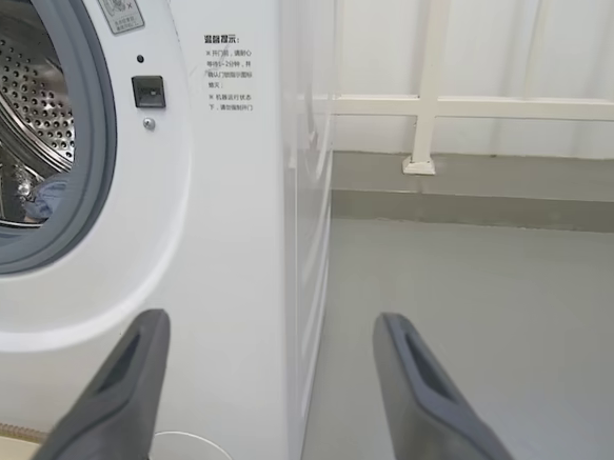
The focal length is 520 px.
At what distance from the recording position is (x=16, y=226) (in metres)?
0.500

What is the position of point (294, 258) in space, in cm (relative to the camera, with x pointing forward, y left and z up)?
(41.5, 1.1, -2.3)

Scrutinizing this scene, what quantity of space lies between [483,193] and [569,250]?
0.619ft

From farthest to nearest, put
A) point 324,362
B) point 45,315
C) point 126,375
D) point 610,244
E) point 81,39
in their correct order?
point 610,244
point 324,362
point 45,315
point 81,39
point 126,375

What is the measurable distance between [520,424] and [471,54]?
0.733 m

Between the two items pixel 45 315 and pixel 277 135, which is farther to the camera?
pixel 45 315

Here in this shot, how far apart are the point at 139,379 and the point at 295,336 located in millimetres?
381

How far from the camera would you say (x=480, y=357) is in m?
0.775

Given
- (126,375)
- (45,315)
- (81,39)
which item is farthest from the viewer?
(45,315)

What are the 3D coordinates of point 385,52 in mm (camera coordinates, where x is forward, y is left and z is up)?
(1071, -158, 360)

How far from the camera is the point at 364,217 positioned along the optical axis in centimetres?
112.3

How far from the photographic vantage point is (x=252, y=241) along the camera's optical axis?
0.376m

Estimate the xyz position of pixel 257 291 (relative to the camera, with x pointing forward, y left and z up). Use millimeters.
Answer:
(397, 38, -47)

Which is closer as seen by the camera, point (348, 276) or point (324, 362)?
point (324, 362)

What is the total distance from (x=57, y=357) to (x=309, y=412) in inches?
13.48

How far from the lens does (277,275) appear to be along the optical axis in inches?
15.27

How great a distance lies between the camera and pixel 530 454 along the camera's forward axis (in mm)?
628

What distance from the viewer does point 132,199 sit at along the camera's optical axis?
0.392m

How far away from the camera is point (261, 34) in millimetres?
305

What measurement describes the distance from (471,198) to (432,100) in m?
0.212

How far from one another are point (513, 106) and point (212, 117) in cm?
90.9

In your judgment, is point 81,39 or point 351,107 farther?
point 351,107

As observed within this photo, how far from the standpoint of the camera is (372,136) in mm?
1200
